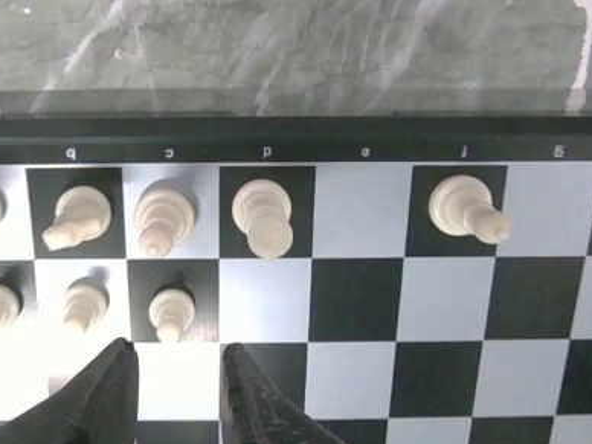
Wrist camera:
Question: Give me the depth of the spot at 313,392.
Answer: Approximately 9.5 inches

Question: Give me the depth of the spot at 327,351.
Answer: Approximately 9.4 inches

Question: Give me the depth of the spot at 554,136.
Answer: Approximately 9.0 inches

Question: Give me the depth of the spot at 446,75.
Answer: Approximately 9.2 inches

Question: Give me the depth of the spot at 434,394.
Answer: Approximately 9.7 inches

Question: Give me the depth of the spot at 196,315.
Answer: Approximately 9.0 inches

